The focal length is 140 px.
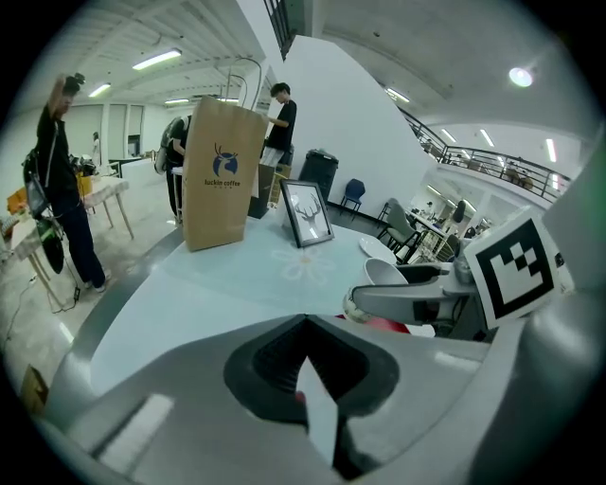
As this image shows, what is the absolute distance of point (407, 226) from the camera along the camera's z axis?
1368mm

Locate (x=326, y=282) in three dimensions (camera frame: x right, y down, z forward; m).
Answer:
(0.047, 0.084, 0.301)

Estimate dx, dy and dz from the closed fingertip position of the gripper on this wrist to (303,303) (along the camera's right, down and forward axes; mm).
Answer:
(-10, 53, 133)

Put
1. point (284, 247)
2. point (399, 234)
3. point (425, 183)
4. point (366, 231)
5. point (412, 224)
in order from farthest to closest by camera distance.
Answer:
1. point (425, 183)
2. point (366, 231)
3. point (412, 224)
4. point (399, 234)
5. point (284, 247)

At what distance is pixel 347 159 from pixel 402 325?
3202mm

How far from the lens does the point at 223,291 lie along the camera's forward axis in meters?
0.214

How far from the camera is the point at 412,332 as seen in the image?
0.232 meters

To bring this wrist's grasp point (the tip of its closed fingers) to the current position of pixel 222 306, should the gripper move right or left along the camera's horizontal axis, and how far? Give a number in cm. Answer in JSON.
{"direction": "left", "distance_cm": 13.4}

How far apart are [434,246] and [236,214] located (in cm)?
211.9

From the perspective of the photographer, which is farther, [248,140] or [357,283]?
[248,140]

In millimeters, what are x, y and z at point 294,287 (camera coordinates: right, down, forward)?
(-20, 84, 267)

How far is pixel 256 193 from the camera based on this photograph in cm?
31.0

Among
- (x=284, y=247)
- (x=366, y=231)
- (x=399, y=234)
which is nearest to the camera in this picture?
(x=284, y=247)

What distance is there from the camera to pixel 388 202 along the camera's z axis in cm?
311.5

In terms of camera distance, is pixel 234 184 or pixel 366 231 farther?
pixel 366 231

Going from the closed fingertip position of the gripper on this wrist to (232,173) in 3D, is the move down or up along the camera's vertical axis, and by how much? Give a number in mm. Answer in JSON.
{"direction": "up", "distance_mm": 178}

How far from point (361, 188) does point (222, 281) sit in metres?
3.283

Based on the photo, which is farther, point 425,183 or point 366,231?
point 425,183

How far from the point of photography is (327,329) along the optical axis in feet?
0.268

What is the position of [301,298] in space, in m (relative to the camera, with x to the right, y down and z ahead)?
(-0.005, 0.100, 0.249)

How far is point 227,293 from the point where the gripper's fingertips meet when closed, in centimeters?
17.2

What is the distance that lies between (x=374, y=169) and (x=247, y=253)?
3.411m

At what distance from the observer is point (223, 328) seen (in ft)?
0.548

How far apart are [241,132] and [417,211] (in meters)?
4.702

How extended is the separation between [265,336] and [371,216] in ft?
12.341

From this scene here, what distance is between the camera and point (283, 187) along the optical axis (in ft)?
1.242

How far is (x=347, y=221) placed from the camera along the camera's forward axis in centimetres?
281.5
